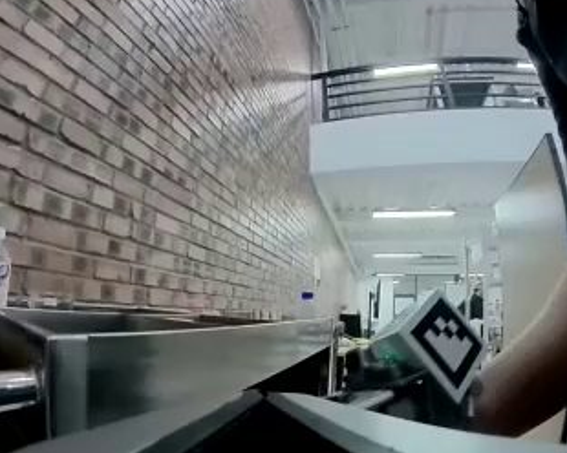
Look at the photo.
Operator: please estimate depth for the spot at column 368, row 41
(Unit: m)
Robot: It's roughly 4.22 m from the lens.
Operator: Say the depth of the spot at column 467, row 302. (Unit: m)
Robot: It's 2.94 m away.
Operator: Tell me the distance from the viewpoint to the spot at column 75, row 159. (Unit: m)
Robot: 0.56 m from the camera.
Operator: Distance of the spot at column 447, row 168 from camera < 5 m?
Robot: Yes.
Operator: Need the closer of the spot at column 438, row 119 and the spot at column 11, row 196 to the camera.
Robot: Looks like the spot at column 11, row 196.
Operator: In this picture, how far from the camera is the spot at column 110, row 52, in m?
Robot: It's about 0.65 m away.
Operator: How far is the spot at column 75, row 159 located from the spot at column 438, row 119, in m?
Robot: approx 3.14 m
Operator: how far away is the spot at column 467, row 302 from the spot at column 368, row 41
(Unit: m)
Robot: About 4.26 m apart.
